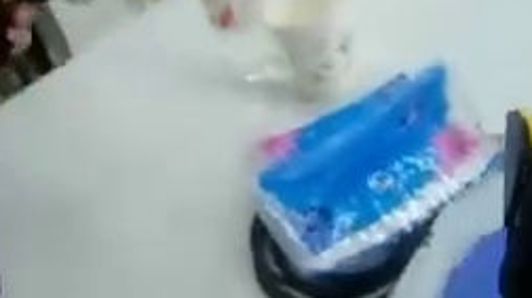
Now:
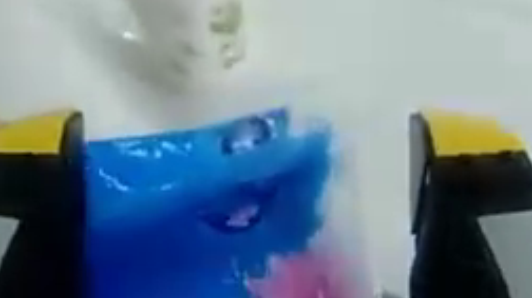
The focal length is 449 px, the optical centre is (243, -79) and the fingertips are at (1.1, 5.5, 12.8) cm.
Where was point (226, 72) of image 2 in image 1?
[348, 76]
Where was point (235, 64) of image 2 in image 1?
[350, 71]
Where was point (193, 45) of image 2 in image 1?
[329, 63]
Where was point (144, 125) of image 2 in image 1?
[310, 116]
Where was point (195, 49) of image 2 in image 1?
[331, 65]
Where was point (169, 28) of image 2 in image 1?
[311, 58]
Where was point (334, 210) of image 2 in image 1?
[459, 99]
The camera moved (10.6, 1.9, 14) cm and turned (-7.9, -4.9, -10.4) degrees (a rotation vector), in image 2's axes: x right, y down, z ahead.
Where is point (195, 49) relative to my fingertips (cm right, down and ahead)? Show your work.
In image 1: (331, 65)
Lens distortion: small
With the camera's turn undone = (331, 65) rotated by (7.9, 4.9, 10.4) degrees = (346, 18)
Disparity in x = 346 - 195 = 151 px
Pixels from centre = 346 - 243 = 103 px
Depth = (focal length * move right - pixels from centre * move ahead) / disparity = (449 * 10.6 - 103 * 14) / 151 = (4759.4 - 1442) / 151 = 3317.4 / 151 = 22.0 cm
Right of the camera: about -2.5 cm
Down from the camera: about 6.5 cm
Offset = (right, down, depth) - fingertips = (-2.5, 6.5, 22.0) - (1.1, 5.5, 12.8) = (-3.6, 1.0, 9.2) cm
Between the fingers? no
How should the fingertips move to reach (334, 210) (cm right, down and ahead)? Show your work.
In image 1: (459, 99)
Lens distortion: too large to triangulate
Depth: about 14.2 cm
Right of the camera: about 3.4 cm
Down from the camera: about 10.9 cm
Offset = (right, down, depth) - fingertips = (3.4, 10.9, 14.2) - (1.1, 5.5, 12.8) = (2.3, 5.4, 1.4) cm
Between the fingers? no
